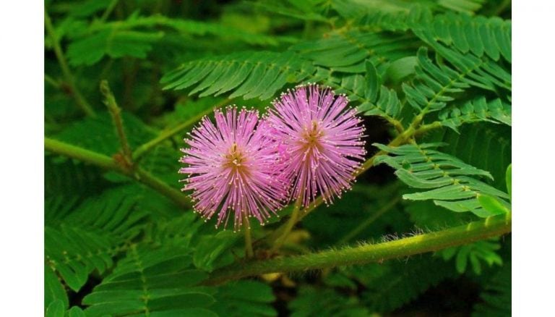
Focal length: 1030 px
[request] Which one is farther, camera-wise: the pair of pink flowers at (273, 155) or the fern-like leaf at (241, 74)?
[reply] The fern-like leaf.
